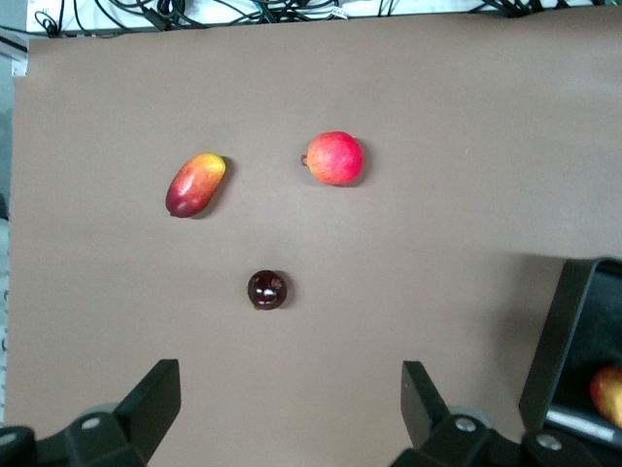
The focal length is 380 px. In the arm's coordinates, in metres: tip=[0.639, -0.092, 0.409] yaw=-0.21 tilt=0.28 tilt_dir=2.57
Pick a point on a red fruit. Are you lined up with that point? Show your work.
Red fruit: at (333, 160)
Going straight down, the gripper lands at: (381, 280)
Gap right in the image: about -0.052 m
Gap up in the image: about 0.168 m
Image right, in the arm's axes = (cos(yaw), sin(yaw)) = (cos(-0.21), sin(-0.21)) = (0.978, -0.208)
Image up, in the arm's axes = (-sin(yaw), cos(yaw)) = (0.208, 0.978)
Move = gap right * image right + gap up * image up = -0.052 * (0.978, -0.208) + 0.168 * (0.208, 0.978) = (-0.016, 0.175) m
Goal = tip + move = (0.639, -0.092) + (-0.016, 0.175) = (0.623, 0.083) m
Distance to move = sqrt((-0.016)^2 + 0.175^2) = 0.176 m
Lined up (within 0.02 m)? 0.176 >= 0.02, so no
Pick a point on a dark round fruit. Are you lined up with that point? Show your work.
Dark round fruit: at (266, 289)
Going straight down, the gripper lands at: (381, 280)
Gap right in the image: about -0.163 m
Gap up in the image: about -0.009 m
Image right, in the arm's axes = (cos(yaw), sin(yaw)) = (cos(-0.21), sin(-0.21)) = (0.978, -0.208)
Image up, in the arm's axes = (-sin(yaw), cos(yaw)) = (0.208, 0.978)
Move = gap right * image right + gap up * image up = -0.163 * (0.978, -0.208) + (-0.009) * (0.208, 0.978) = (-0.161, 0.025) m
Goal = tip + move = (0.639, -0.092) + (-0.161, 0.025) = (0.478, -0.067) m
Distance to move = sqrt((-0.161)^2 + 0.025^2) = 0.163 m
Lined up (within 0.02 m)? 0.163 >= 0.02, so no
